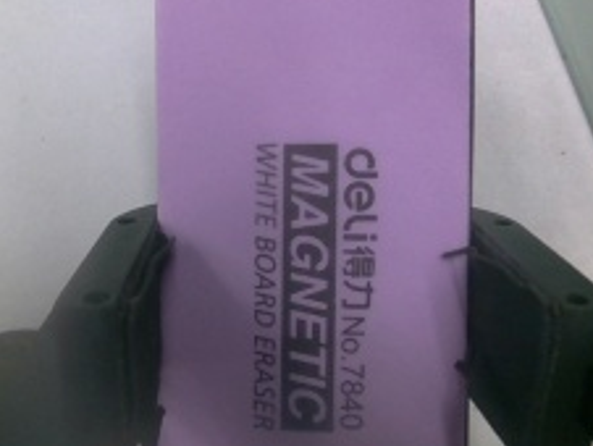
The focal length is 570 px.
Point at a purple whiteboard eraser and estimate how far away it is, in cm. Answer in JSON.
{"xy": [313, 30], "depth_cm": 8.4}
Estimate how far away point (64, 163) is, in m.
0.14
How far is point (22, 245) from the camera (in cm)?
13.9
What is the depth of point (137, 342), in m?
0.07
